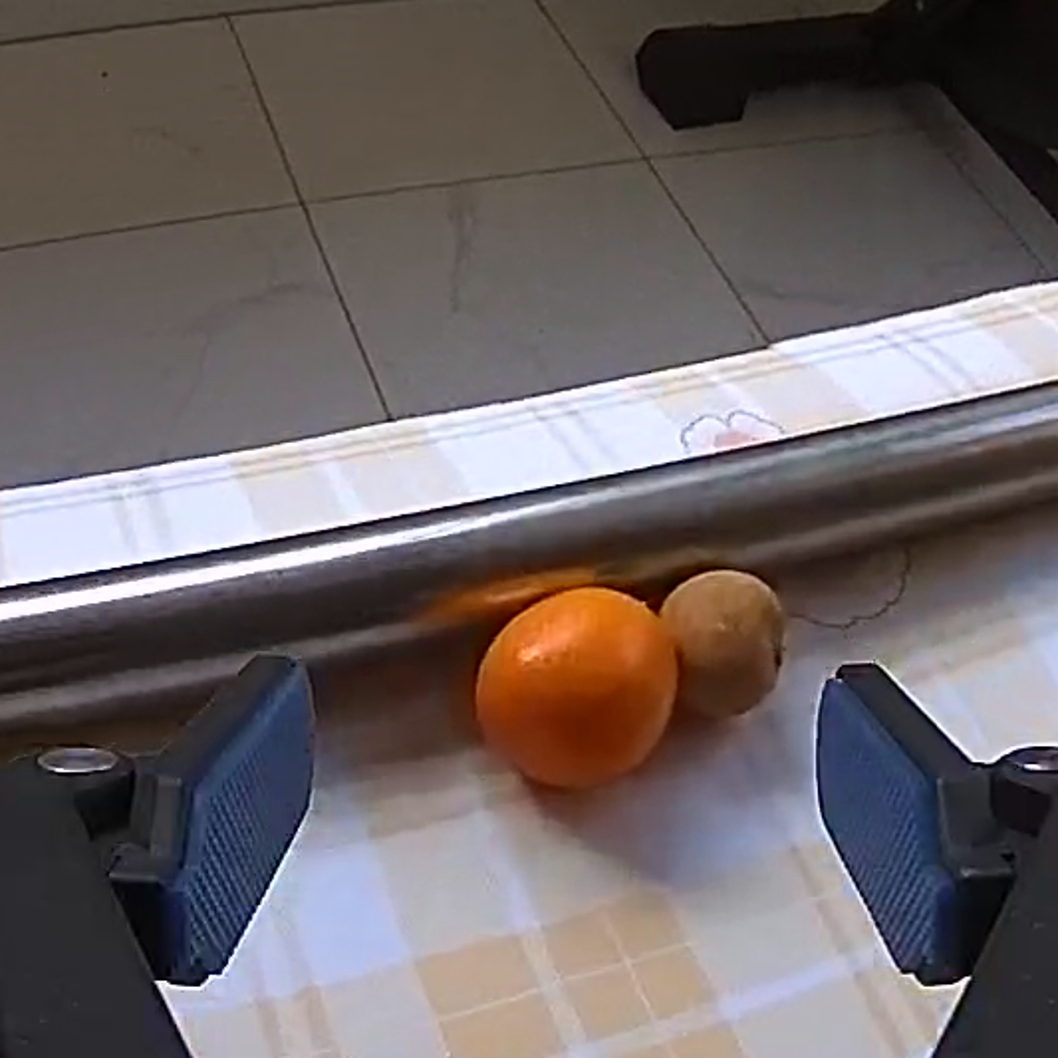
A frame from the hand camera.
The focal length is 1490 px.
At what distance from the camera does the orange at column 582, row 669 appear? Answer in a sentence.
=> Measured from the camera, the orange at column 582, row 669 is 26.6 cm away.
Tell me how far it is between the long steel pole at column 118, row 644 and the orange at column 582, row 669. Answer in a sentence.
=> A straight line from the long steel pole at column 118, row 644 to the orange at column 582, row 669 would be 8.6 cm long.
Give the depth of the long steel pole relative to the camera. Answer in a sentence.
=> The camera depth at the long steel pole is 26.4 cm.
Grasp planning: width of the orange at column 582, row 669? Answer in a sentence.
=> For the orange at column 582, row 669, the width is 3.7 cm.
